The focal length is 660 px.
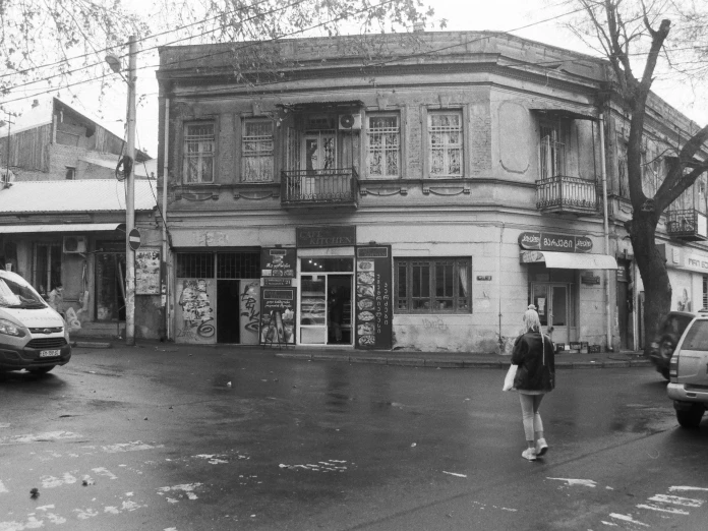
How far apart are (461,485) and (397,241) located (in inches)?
566

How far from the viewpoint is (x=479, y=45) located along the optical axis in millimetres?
20186

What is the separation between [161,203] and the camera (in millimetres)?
21756

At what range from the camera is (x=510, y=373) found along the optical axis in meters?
7.70

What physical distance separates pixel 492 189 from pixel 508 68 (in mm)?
3778

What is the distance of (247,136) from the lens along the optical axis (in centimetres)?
2145

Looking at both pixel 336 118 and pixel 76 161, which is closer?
pixel 336 118

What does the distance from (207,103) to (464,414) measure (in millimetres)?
15198

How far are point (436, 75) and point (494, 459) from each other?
15.3 meters

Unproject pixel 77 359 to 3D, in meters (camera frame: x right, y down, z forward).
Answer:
(-6.40, 2.18, 15.26)

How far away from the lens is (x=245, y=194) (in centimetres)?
2120

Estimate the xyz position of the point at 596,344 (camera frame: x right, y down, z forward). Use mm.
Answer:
(7967, 2589, 21986)

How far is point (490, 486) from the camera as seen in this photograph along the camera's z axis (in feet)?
20.2

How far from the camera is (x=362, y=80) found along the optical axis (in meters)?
20.6

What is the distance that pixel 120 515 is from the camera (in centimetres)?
508

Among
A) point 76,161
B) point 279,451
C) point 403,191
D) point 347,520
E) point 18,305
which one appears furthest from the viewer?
point 76,161

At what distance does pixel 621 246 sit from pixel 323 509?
2055 cm

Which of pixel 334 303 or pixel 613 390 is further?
pixel 334 303

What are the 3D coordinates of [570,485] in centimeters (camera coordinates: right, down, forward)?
(202, 206, 626)

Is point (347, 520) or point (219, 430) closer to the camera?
point (347, 520)

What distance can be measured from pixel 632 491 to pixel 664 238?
2350cm

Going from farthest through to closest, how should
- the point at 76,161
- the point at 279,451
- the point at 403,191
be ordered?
1. the point at 76,161
2. the point at 403,191
3. the point at 279,451

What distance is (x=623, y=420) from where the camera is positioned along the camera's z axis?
32.4 ft
